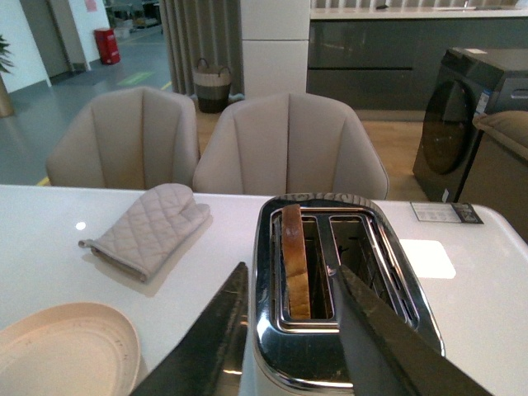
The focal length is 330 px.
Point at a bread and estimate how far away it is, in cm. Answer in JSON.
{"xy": [294, 253], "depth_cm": 28.7}
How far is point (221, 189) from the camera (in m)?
0.86
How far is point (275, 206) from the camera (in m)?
0.41
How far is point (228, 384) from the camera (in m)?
0.07
